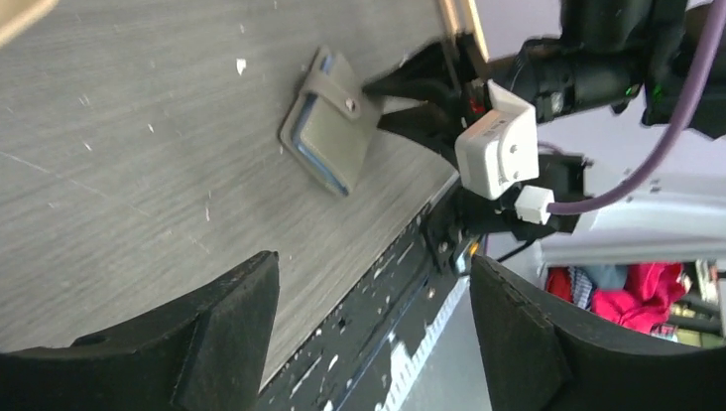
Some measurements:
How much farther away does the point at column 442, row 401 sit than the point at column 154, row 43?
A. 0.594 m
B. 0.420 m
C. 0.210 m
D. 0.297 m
C

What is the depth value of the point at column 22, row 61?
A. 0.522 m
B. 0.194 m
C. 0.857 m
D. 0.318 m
B

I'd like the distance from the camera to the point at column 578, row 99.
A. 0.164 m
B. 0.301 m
B

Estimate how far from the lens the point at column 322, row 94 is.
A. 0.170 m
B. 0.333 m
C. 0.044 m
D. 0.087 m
B

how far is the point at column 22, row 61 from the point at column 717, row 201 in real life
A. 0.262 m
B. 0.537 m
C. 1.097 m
B

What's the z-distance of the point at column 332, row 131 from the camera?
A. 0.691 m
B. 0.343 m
B

